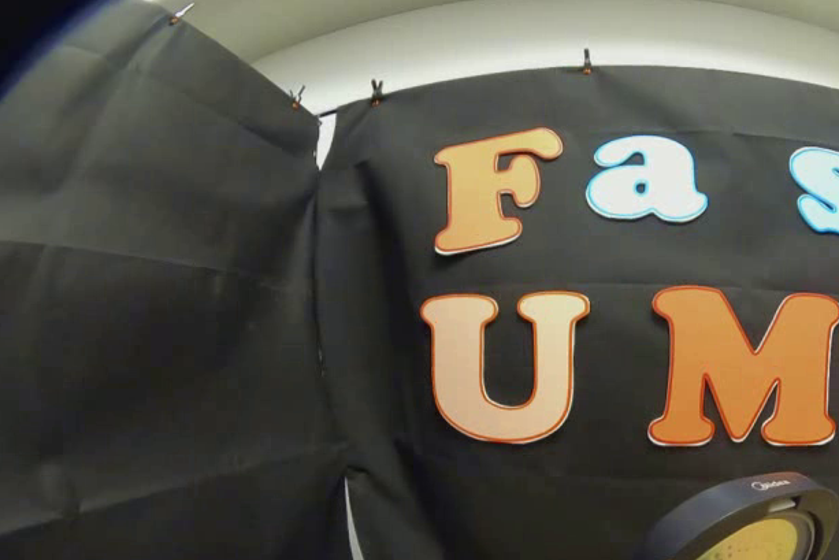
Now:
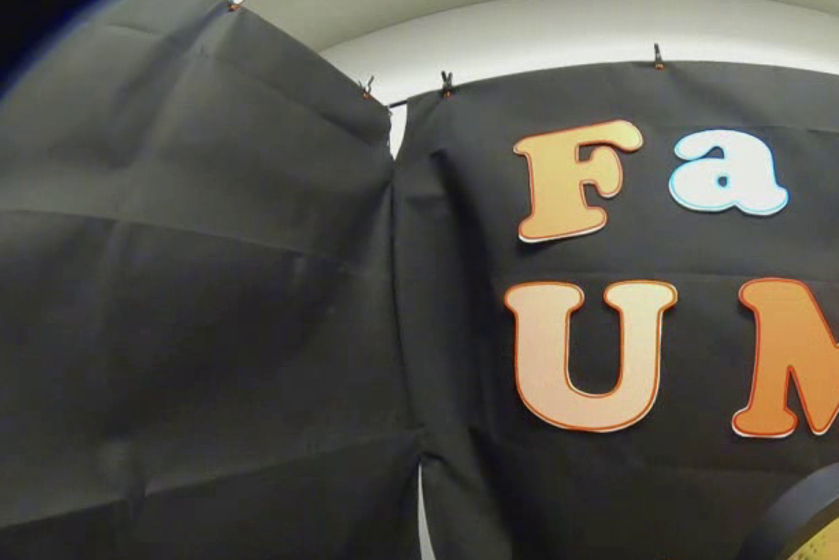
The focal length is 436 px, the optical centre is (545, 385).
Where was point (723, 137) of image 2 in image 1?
[644, 143]
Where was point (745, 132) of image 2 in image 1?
[667, 137]
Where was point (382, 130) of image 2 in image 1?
[309, 141]
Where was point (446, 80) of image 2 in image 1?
[376, 88]
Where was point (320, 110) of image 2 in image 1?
[247, 123]
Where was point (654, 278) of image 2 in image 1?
[568, 288]
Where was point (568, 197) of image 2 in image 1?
[485, 208]
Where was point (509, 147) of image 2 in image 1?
[430, 157]
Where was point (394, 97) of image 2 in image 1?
[324, 107]
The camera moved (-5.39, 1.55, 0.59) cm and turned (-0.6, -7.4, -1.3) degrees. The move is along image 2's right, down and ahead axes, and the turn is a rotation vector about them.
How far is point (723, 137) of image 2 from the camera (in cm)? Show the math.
In image 1: (644, 143)
Lens distortion: too large to triangulate
Estimated depth ≈ 72.4 cm
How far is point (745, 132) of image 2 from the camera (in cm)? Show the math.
In image 1: (667, 137)
Lens distortion: too large to triangulate
Estimated depth ≈ 70.8 cm
